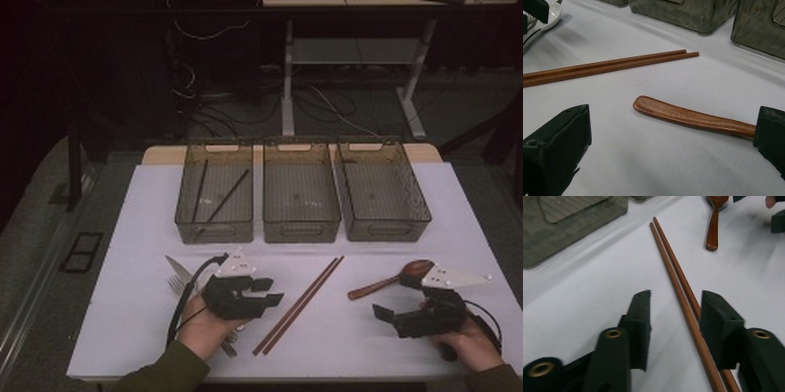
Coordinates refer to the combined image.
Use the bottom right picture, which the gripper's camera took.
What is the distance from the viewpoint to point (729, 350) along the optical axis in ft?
0.246

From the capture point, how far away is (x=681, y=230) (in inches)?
9.57

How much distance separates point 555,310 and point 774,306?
0.218 metres

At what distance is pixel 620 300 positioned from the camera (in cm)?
16.4

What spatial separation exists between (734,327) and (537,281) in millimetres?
167

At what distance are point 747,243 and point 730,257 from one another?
5.1cm

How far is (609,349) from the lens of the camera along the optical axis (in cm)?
6.2

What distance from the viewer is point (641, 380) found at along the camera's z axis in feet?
0.422

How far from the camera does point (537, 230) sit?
15.3 cm

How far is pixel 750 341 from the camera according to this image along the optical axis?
0.065m

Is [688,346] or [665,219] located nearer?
[688,346]

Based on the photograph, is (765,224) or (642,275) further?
(765,224)

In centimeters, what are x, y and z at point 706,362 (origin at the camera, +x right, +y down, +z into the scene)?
(4.0, 5.3, 13.6)

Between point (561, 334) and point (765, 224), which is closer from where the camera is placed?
point (561, 334)

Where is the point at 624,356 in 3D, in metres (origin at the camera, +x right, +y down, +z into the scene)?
(-0.009, 0.021, 0.059)

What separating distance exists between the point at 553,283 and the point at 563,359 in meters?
0.072

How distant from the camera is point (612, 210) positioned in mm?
217

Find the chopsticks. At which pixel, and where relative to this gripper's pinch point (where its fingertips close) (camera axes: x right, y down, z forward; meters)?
(673, 265), offset (0.008, -0.040, 0.085)
